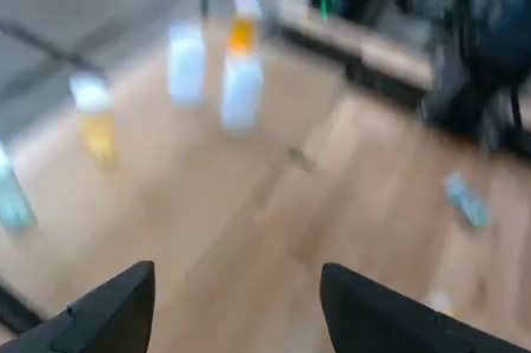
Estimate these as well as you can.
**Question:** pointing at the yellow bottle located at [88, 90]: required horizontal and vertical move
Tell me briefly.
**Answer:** 102 millimetres to the left and 46 millimetres up.

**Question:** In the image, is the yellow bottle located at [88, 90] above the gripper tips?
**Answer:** Yes.

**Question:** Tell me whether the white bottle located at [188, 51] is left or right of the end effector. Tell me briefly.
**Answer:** Left for the white bottle located at [188, 51].

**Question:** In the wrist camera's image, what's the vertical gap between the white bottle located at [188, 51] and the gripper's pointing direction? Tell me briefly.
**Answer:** 77 millimetres up.

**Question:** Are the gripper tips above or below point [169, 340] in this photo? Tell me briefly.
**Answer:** The gripper tips appear above point [169, 340] in the photo.

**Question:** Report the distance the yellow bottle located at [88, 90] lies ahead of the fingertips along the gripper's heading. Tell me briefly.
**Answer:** 202 millimetres forward.

